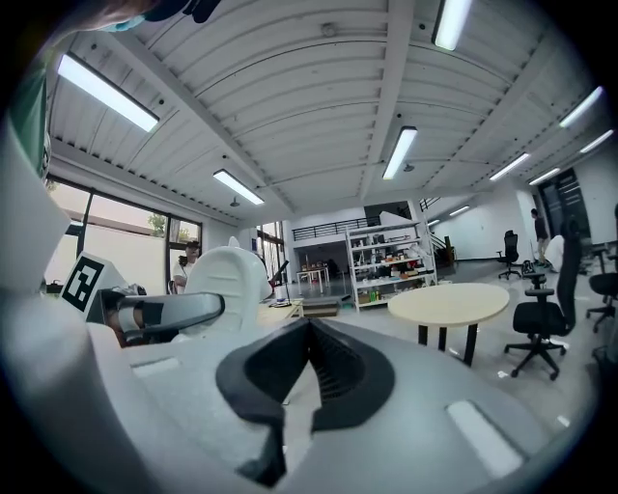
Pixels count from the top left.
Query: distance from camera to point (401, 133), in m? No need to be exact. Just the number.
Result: 1.3
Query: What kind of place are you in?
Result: A large indoor workshop or office space
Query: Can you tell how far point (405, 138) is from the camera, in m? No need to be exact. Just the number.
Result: 1.3
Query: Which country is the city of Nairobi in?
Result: Kenya
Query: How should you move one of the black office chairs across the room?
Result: Push it gently on its wheels
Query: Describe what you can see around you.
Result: A black gripper is in front of me in a big white room with a ribbed ceiling and long bright lights. A round pale table stands near some black office chairs, with a white shelving unit full of items behind it. There are large windows on the left, and a couple of people are in the background.
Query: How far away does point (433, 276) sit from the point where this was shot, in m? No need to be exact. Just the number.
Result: 2.8
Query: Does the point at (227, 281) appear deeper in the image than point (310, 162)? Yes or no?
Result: no
